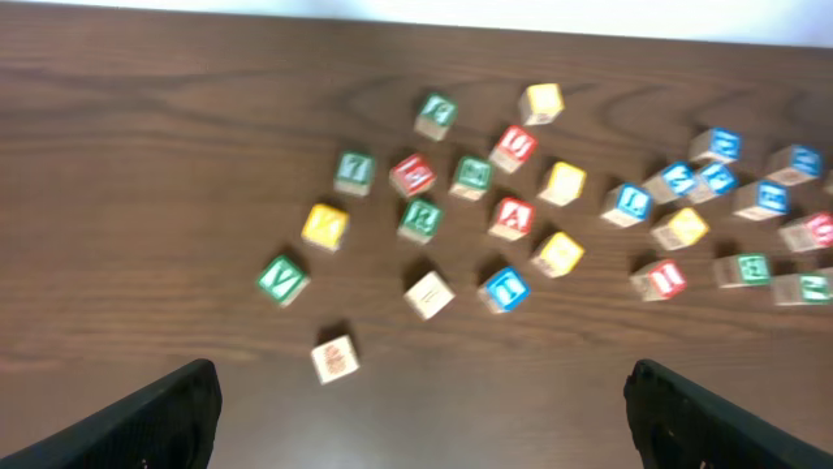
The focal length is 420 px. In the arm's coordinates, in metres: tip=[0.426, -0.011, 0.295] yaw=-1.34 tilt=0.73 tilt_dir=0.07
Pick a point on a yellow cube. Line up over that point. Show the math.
Yellow cube: at (326, 227)
Going straight down, the gripper lands at: (371, 356)
Offset right in the image ≈ -0.045 m
Offset up in the image ≈ 0.110 m
Image right, in the arm's axes = (cos(yaw), sin(yaw)) = (cos(-1.34), sin(-1.34)) = (0.229, -0.973)
Image up, in the arm's axes = (-sin(yaw), cos(yaw)) = (0.973, 0.229)
Move = offset right × image right + offset up × image up = -0.045 × (0.229, -0.973) + 0.110 × (0.973, 0.229) = (0.097, 0.069) m
Goal = tip + move = (0.426, -0.011) + (0.097, 0.069) = (0.523, 0.058) m
Distance to move = √(0.097² + 0.069²) = 0.119 m
Lined up to begin with (within 0.02 m)? 0.119 ≥ 0.02, so no
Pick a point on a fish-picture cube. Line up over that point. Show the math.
Fish-picture cube: at (516, 145)
Going straight down, the gripper lands at: (371, 356)
Offset right in the image ≈ 0.133 m
Offset up in the image ≈ 0.201 m
Image right, in the arm's axes = (cos(yaw), sin(yaw)) = (cos(-1.34), sin(-1.34)) = (0.229, -0.973)
Image up, in the arm's axes = (-sin(yaw), cos(yaw)) = (0.973, 0.229)
Move = offset right × image right + offset up × image up = 0.133 × (0.229, -0.973) + 0.201 × (0.973, 0.229) = (0.226, -0.083) m
Goal = tip + move = (0.426, -0.011) + (0.226, -0.083) = (0.652, -0.094) m
Distance to move = √(0.226² + (-0.083)²) = 0.241 m
Lined up to begin with (within 0.02 m)? 0.241 ≥ 0.02, so no
